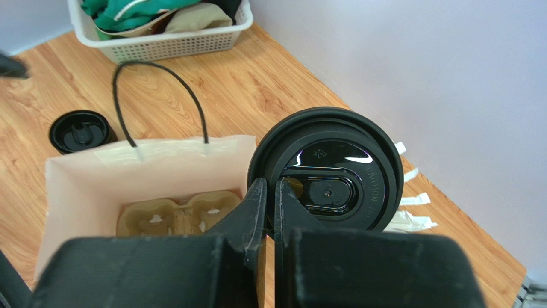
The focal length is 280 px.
Which one is more in the foreground, the takeout coffee at column 327, row 170 or the cardboard cup carrier at column 180, row 215?
[1] the cardboard cup carrier
[2] the takeout coffee
[2] the takeout coffee
From the camera's point of view, which is nearer: the white basket at column 160, row 42 or point column 174, row 206?
[1] the white basket at column 160, row 42
[2] point column 174, row 206
[2] point column 174, row 206
Is point column 93, row 15 or is point column 284, row 41 the farther one from the camera?
[1] point column 93, row 15
[2] point column 284, row 41
[2] point column 284, row 41
point column 103, row 128 further from lens than point column 243, row 128
[1] Yes
[2] No
[2] No
Determine whether point column 208, row 14 is located at a distance greater than 0.4 metres from the camera.
[1] No
[2] Yes
[2] Yes
Along the viewing direction, how far away is point column 227, row 123?
[1] 0.33 metres
[2] 0.61 metres
[2] 0.61 metres
